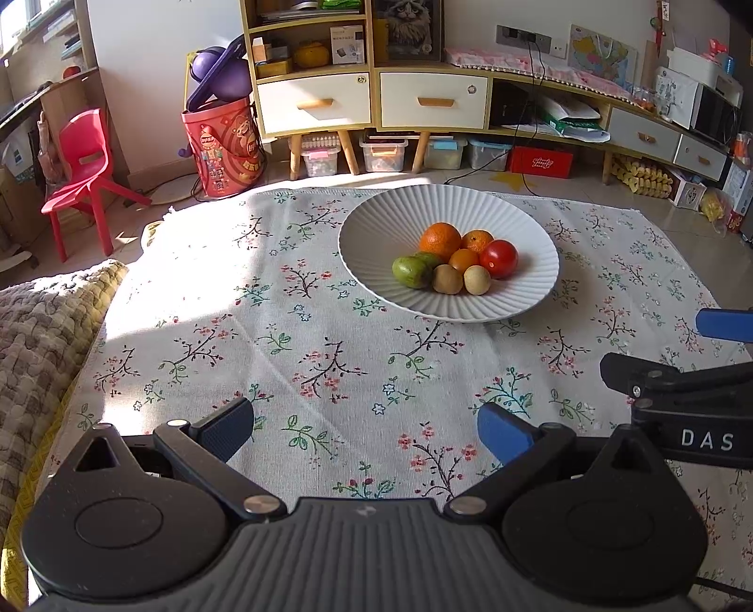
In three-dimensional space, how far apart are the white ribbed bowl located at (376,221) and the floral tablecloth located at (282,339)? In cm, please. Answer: Around 15.8 centimetres.
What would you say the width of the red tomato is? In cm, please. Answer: Around 3.5 centimetres.
